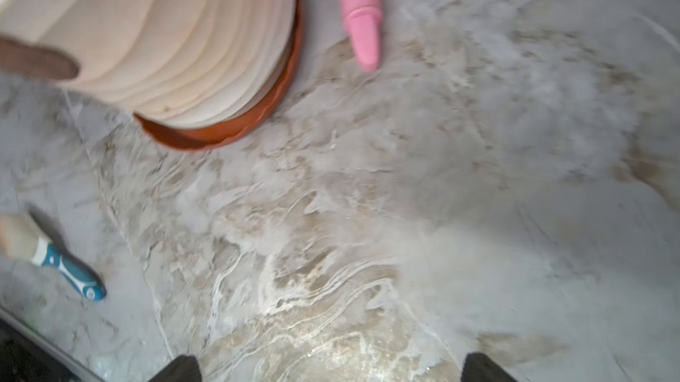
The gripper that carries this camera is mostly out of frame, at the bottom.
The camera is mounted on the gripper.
<question>Tell me the sideways offset of the terracotta saucer at column 215, row 135 relative to the end effector.
(1) left by 11.6 centimetres
(2) right by 11.6 centimetres</question>
<answer>(1) left by 11.6 centimetres</answer>
<question>wrist cam says up or down from the gripper's centerline for the terracotta saucer at column 215, row 135?
(1) down
(2) up</question>
<answer>(2) up</answer>
<question>Measured only along the gripper's pointing direction, how far away from the fingertips is the terracotta saucer at column 215, row 135?
(1) 5.1 centimetres
(2) 10.3 centimetres
(3) 20.7 centimetres
(4) 41.9 centimetres</question>
<answer>(3) 20.7 centimetres</answer>
